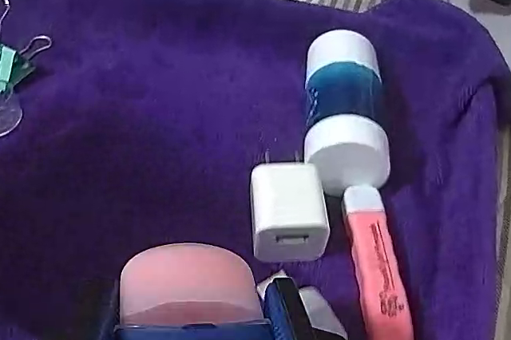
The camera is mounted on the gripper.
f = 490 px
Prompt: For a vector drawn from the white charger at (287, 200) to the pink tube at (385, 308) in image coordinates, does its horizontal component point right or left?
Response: right

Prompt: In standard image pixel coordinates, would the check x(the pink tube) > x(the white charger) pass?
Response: yes

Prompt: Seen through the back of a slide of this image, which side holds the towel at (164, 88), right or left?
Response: right

